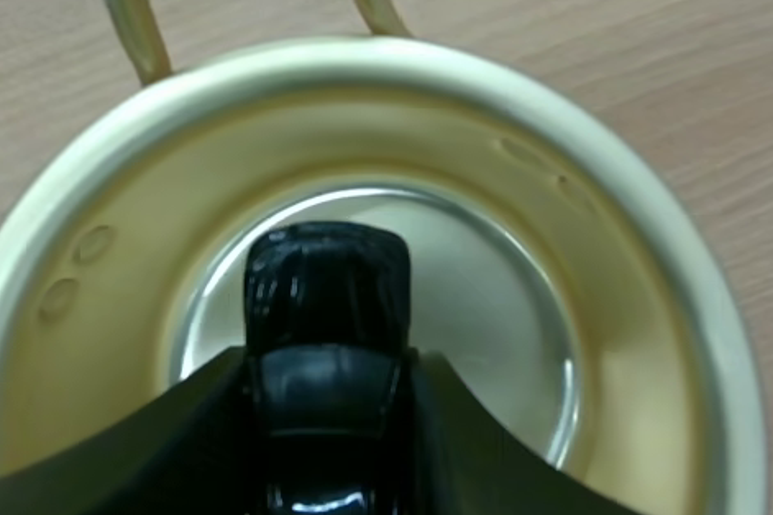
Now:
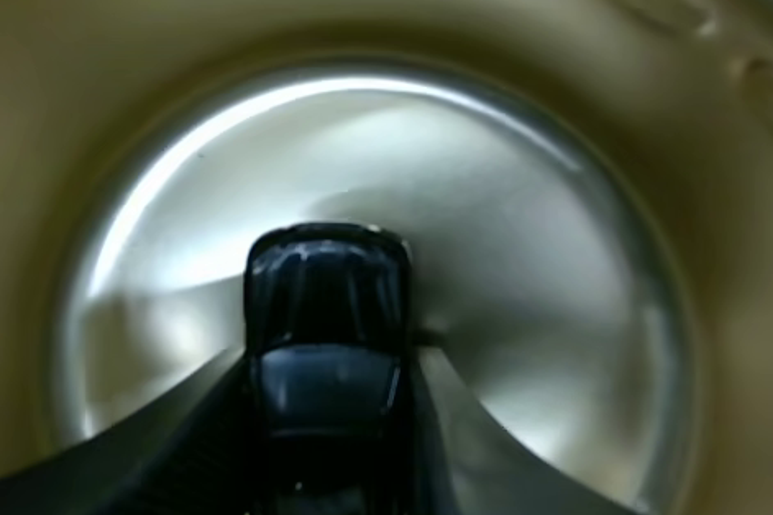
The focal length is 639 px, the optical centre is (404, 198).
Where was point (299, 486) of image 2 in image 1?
moved
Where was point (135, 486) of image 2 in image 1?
on the gripper
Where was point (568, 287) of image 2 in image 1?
[504, 320]
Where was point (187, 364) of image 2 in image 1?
hidden
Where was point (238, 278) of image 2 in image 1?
hidden
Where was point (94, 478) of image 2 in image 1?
on the gripper
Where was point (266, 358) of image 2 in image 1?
on the gripper
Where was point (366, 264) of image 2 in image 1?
on the gripper
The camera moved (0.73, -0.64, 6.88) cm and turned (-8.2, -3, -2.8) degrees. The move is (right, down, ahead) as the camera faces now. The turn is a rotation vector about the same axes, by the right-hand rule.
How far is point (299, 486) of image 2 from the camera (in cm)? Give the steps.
Match in image 1: it moved, so can't triangulate
Depth ~ 9.9 cm
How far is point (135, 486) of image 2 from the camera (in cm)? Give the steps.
Match in image 1: it moves with the camera, so can't triangulate
Depth ~ 6.5 cm
